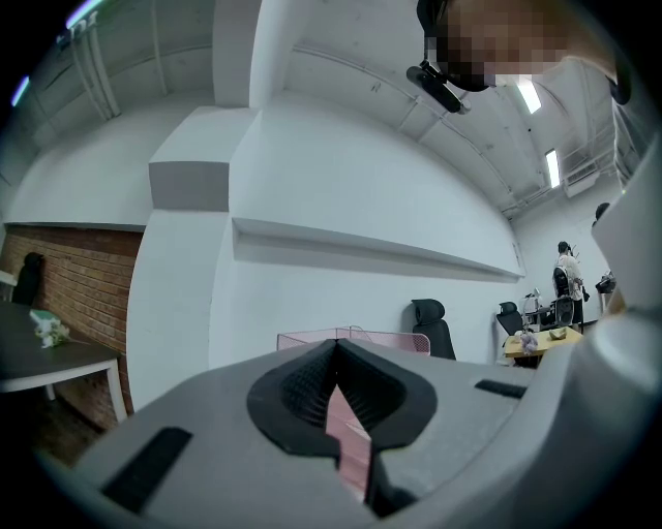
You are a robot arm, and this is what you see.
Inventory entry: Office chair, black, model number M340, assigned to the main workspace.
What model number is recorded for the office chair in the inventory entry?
M340
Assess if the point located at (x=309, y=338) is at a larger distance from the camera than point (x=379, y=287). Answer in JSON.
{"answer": false}
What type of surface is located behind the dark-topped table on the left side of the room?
A brick wall.
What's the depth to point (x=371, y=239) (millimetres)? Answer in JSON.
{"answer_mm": 862}
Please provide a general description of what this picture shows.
The picture is a wide-angle view past a grey and black gripper into a white-walled indoor workspace with tables, dark chairs and a person leaning in overhead.
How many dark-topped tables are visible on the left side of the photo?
There is one dark-topped table on the left side.
